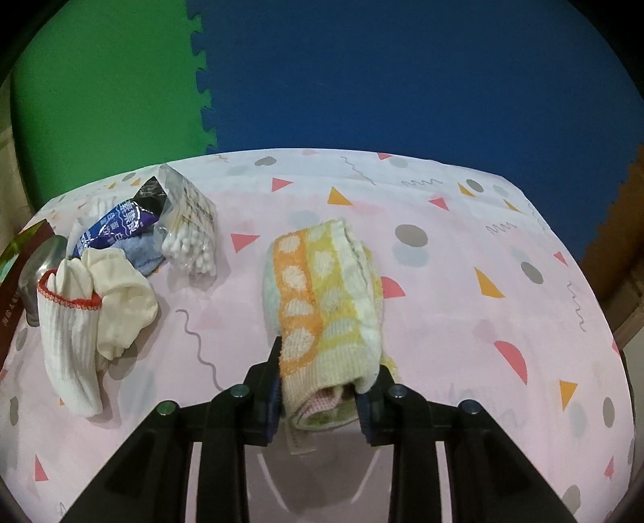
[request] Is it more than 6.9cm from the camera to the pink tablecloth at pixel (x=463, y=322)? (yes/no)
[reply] Yes
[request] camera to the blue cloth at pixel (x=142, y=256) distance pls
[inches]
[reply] Approximately 6.5in
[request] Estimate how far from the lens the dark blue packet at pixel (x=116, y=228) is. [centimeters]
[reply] Approximately 14.9cm
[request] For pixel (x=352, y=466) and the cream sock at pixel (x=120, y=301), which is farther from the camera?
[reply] The cream sock at pixel (x=120, y=301)
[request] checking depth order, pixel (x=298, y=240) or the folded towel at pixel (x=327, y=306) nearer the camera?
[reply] The folded towel at pixel (x=327, y=306)
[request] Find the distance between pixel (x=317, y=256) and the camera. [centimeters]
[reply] Approximately 14.0cm
